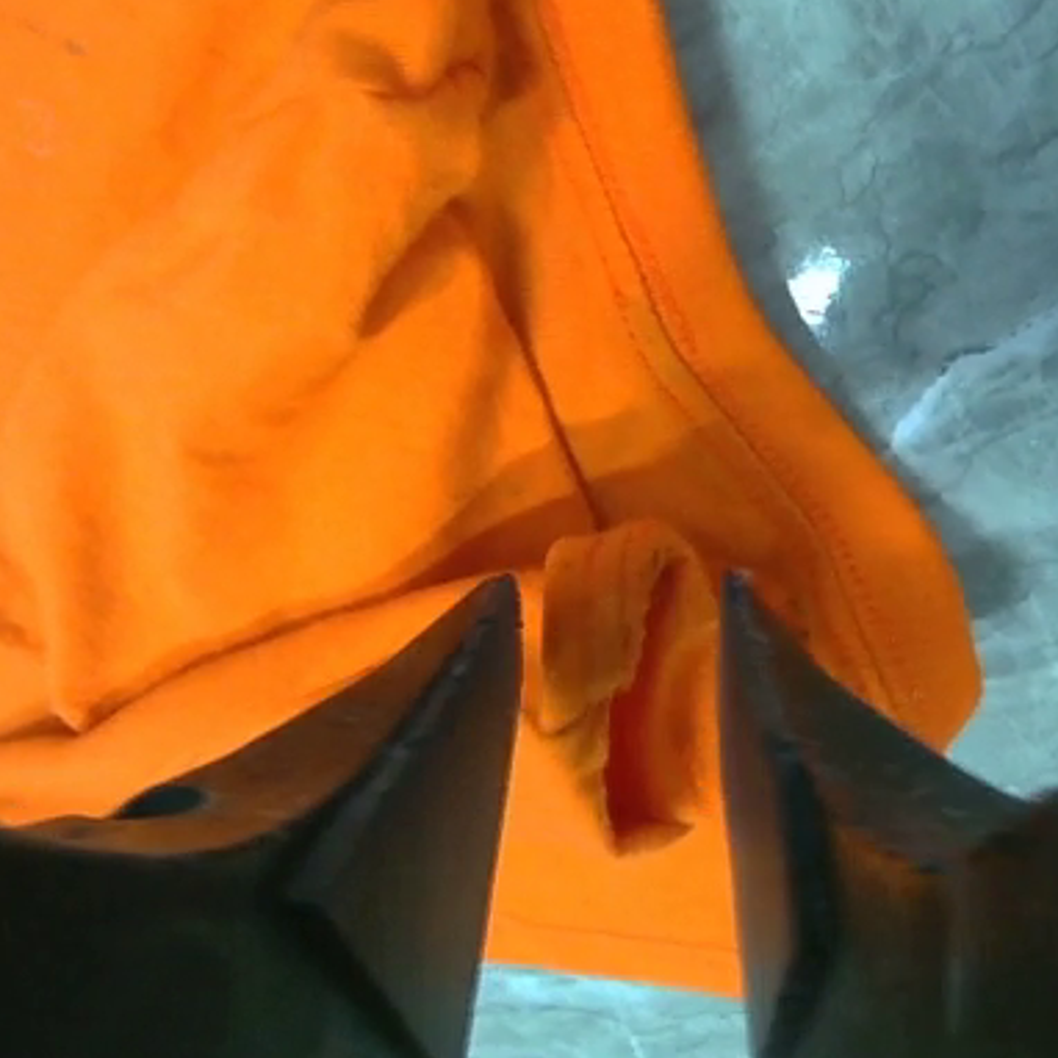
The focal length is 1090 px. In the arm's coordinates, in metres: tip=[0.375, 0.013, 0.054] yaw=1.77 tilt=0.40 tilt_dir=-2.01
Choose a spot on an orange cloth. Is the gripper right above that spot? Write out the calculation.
Orange cloth: at (247, 281)
Where the gripper would land: (645, 550)
Gap right in the picture ≈ -0.057 m
Gap up in the picture ≈ 0.035 m
Picture right, in the arm's axes = (cos(yaw), sin(yaw)) = (cos(1.77), sin(1.77)) = (-0.198, 0.980)
Picture up, in the arm's axes = (-sin(yaw), cos(yaw)) = (-0.980, -0.198)
Move = gap right · picture right + gap up · picture up = -0.057 · (-0.198, 0.980) + 0.035 · (-0.980, -0.198) = (-0.023, -0.063) m
Target = tip + move = (0.375, 0.013) + (-0.023, -0.063) = (0.352, -0.050) m
Distance to move = √((-0.023)² + (-0.063)²) = 0.067 m
Lined up (within 0.02 m)? 0.067 ≥ 0.02, so no
